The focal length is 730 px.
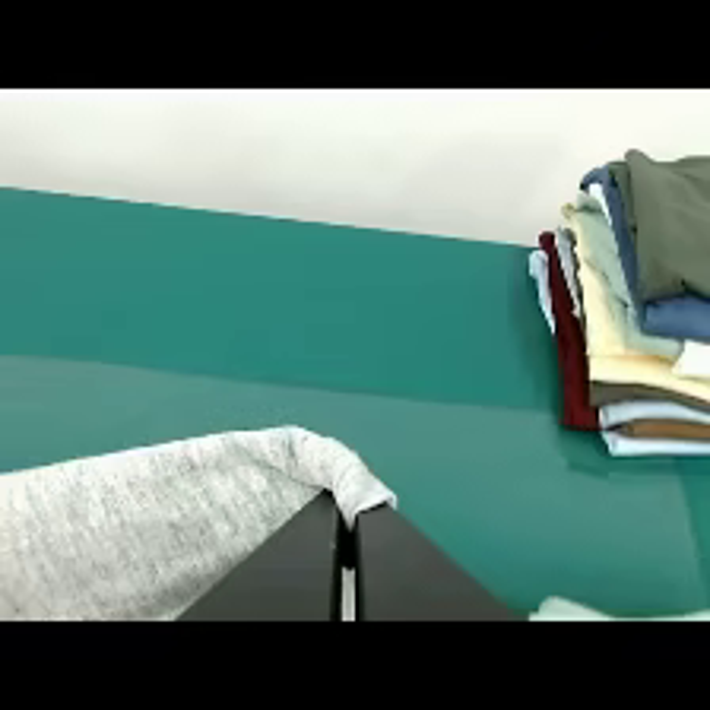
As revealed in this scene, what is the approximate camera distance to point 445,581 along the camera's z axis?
11.7 cm

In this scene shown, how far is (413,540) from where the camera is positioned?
0.14m

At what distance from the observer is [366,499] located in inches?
5.93

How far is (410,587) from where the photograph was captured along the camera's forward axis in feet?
0.38

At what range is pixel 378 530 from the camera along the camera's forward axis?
13.9 centimetres

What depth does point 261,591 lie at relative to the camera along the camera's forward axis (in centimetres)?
11.2

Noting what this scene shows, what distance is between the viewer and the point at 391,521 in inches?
5.67

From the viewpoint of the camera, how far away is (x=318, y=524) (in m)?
0.14

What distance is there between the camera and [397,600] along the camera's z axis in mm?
112
